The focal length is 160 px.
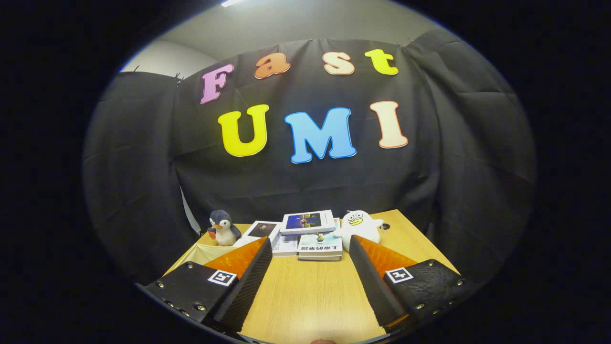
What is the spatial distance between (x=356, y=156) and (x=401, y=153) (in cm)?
27.0

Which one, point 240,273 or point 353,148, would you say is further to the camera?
point 353,148

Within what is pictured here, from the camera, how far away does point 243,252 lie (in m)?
0.11

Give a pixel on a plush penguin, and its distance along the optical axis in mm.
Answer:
[223, 228], 593 mm

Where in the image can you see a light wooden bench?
(310, 295)

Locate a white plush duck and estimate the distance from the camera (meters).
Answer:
(357, 229), 0.532 meters

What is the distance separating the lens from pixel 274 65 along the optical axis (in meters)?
0.70

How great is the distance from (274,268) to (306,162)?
0.63m

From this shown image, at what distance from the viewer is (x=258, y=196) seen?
933 mm

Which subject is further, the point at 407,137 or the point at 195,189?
the point at 195,189

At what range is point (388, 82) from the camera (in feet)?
2.22

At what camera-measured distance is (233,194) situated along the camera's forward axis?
0.93m

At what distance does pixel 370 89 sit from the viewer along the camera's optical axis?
71.1cm

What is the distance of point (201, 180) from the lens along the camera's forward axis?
2.969ft

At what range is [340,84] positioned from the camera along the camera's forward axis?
0.72 meters

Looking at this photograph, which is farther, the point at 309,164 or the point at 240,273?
the point at 309,164

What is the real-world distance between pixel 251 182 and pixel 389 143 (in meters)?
0.85

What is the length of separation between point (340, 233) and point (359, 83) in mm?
898

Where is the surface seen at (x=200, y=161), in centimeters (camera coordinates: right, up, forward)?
(-73.9, 12.7, 86.9)

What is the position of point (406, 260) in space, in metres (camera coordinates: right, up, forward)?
(0.070, -0.069, 0.082)
